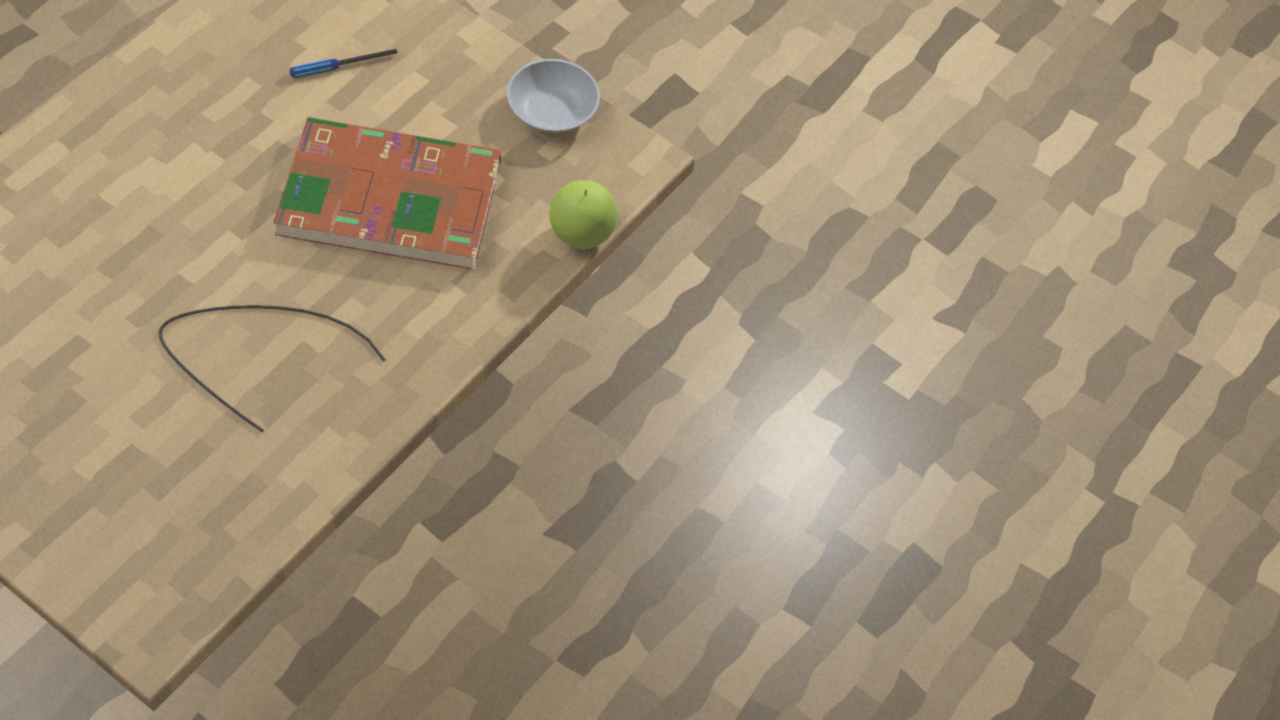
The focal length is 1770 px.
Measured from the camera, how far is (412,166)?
208.1cm

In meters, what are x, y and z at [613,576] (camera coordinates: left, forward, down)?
(0.041, 2.771, 0.338)

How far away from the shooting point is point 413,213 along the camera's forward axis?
2.045m

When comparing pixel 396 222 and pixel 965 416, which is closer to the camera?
pixel 396 222

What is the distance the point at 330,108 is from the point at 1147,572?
152.9 centimetres

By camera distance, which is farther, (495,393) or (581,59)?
(581,59)

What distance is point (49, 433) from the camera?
188.3 cm

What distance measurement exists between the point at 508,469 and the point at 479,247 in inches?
33.69

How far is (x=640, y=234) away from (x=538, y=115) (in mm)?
972

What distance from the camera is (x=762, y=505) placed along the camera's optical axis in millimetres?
2859

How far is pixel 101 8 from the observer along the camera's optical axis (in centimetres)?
329.3

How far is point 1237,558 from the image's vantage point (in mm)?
2882

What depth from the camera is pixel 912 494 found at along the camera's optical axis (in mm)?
2894

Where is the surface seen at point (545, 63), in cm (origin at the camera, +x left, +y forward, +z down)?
(11.6, 217.9, -36.4)

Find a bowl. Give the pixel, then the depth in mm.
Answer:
(553, 95), 2183 mm

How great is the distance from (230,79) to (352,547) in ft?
2.869

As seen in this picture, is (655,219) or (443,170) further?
(655,219)

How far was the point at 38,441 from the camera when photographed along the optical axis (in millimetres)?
1877

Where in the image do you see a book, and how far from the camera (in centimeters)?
[388,193], 205.7 centimeters
